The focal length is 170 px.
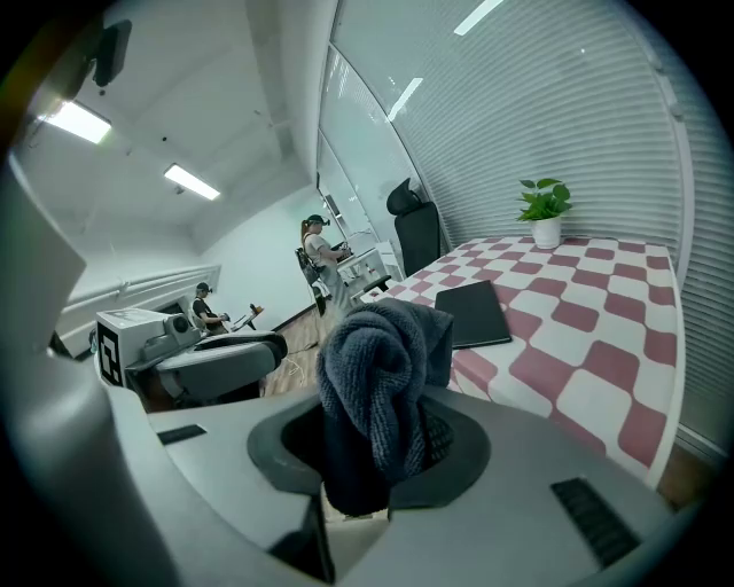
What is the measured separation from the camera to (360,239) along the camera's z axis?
200.2 centimetres

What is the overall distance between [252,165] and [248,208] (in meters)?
0.892

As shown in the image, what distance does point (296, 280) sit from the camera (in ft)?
11.942

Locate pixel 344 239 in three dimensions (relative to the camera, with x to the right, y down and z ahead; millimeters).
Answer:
(-545, -1210, 3770)

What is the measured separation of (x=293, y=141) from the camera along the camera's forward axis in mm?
2612

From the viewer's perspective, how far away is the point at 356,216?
7.506 ft

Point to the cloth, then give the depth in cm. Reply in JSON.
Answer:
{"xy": [377, 368], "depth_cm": 7.0}

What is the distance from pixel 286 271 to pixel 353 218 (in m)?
2.039

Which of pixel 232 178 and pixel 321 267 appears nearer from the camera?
pixel 321 267

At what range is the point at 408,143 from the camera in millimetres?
804

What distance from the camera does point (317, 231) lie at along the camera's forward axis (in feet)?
6.174

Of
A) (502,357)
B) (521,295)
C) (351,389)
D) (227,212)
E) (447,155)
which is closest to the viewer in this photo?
(351,389)

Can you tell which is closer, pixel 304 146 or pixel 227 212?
pixel 304 146

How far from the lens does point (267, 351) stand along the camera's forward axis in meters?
0.113

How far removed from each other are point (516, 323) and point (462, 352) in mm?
118

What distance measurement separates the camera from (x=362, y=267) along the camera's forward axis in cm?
214.3

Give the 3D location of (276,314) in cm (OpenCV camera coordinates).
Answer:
(-209.1, 50.1, 364.8)

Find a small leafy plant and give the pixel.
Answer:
(541, 206)

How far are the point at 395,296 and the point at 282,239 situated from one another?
11.755 feet
